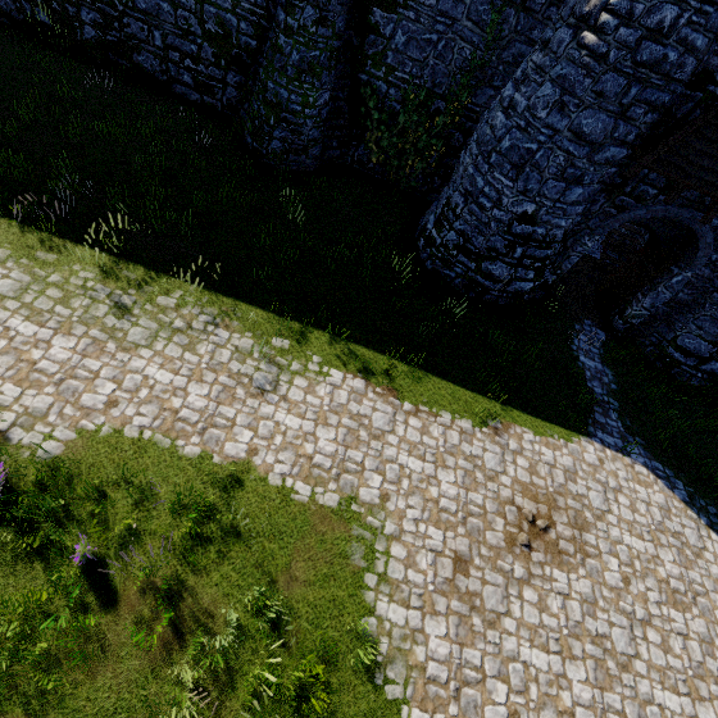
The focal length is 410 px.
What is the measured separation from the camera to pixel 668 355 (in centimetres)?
1420

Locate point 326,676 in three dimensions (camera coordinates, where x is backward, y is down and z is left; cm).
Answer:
(-646, 488, 52)

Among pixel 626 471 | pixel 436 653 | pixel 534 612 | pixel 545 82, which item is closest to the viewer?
pixel 436 653

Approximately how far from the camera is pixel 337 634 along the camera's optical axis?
6806 millimetres

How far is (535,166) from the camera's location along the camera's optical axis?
998 cm

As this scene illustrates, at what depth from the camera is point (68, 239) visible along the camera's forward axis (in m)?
9.27

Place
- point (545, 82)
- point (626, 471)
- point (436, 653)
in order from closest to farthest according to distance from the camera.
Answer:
point (436, 653) → point (545, 82) → point (626, 471)

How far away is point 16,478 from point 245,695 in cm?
486

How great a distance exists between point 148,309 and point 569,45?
10.8 metres

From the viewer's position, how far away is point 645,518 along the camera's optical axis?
1027 cm

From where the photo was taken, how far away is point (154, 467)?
7.22 meters

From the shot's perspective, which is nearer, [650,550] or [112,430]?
[112,430]

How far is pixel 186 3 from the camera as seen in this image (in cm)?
1202

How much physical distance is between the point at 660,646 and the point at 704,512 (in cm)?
433

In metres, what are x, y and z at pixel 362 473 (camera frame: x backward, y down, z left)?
(-8.43, 2.32, -0.04)

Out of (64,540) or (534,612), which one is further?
(534,612)

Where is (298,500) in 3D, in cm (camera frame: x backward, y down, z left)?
(-771, 264, 116)

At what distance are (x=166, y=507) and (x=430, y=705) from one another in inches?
209

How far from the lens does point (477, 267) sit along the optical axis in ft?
40.7

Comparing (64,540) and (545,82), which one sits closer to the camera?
(64,540)

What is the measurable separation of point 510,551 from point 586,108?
9.62 m

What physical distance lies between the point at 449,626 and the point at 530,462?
4208mm

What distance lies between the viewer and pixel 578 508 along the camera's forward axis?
9.75 meters
